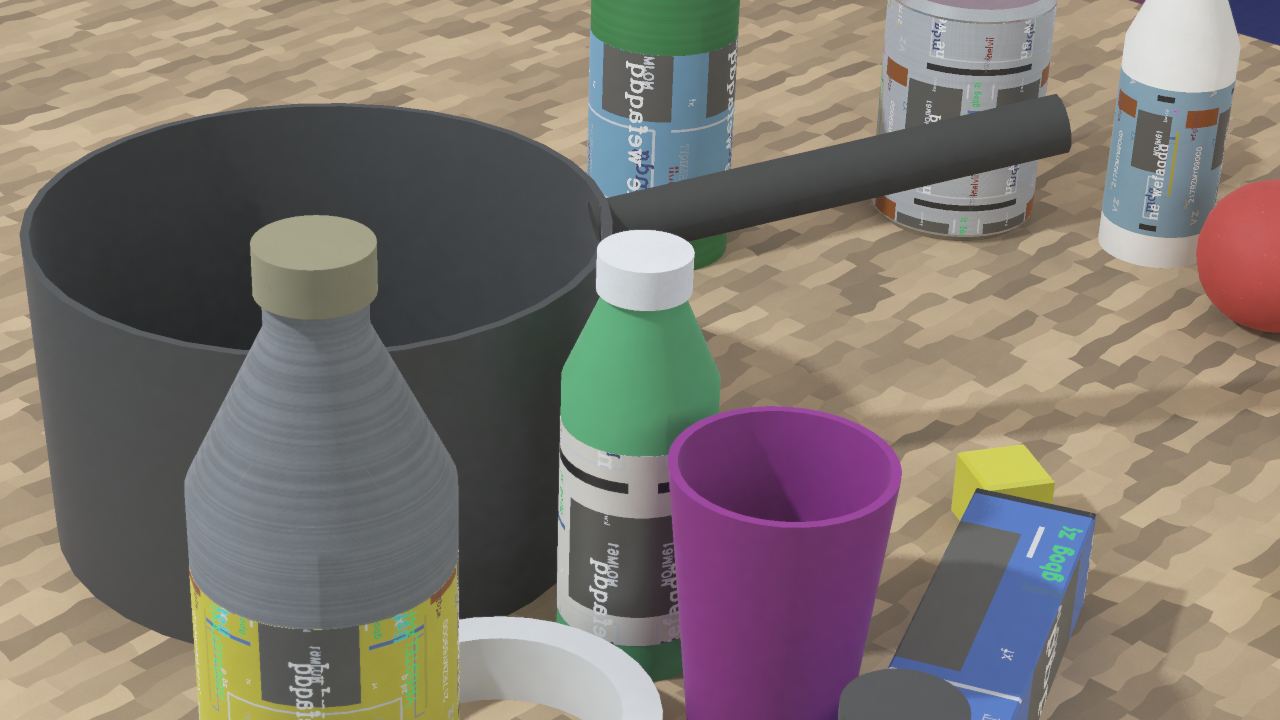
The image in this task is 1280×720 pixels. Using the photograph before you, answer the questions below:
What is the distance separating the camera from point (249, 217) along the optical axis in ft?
3.065

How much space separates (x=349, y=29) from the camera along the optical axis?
1.307m

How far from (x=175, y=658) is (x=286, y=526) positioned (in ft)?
0.777

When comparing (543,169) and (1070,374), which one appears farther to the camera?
(1070,374)

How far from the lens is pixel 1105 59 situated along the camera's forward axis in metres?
1.304

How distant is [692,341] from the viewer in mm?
759

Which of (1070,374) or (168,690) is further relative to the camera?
(1070,374)

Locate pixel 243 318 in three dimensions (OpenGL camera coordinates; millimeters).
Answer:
(-154, 16, -952)

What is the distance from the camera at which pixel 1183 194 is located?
106.8cm

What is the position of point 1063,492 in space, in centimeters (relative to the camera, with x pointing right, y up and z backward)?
(15.8, -4.9, -91.5)

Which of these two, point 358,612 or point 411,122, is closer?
point 358,612

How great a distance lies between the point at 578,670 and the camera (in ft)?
2.546

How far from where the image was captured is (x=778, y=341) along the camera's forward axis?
1.013m

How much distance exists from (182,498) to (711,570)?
18.2 centimetres

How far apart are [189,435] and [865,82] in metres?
0.582

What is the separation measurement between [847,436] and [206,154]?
29.7 cm

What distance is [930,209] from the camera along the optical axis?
1.094 meters
